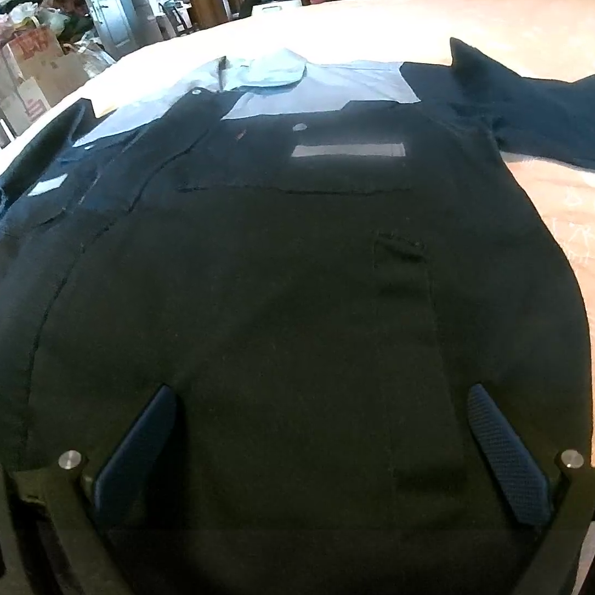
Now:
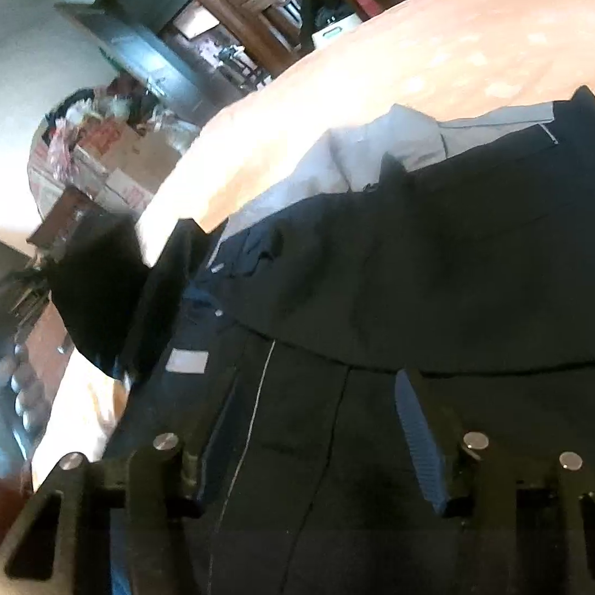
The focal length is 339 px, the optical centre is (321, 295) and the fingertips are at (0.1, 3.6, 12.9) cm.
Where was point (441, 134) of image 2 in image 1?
[305, 66]
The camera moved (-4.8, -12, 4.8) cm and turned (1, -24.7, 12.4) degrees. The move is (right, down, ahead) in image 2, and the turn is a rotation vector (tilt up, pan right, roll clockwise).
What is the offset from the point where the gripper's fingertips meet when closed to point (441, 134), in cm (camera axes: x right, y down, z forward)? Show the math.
In image 1: (305, 66)
Lens distortion: too large to triangulate
Depth: about 28.3 cm
Right of the camera: about 11.5 cm
Down from the camera: about -15.3 cm
Offset = (right, down, depth) - fingertips = (11.5, -15.3, 28.3) - (0.1, 3.6, 12.9) = (11.4, -18.9, 15.4) cm
Between the fingers? no
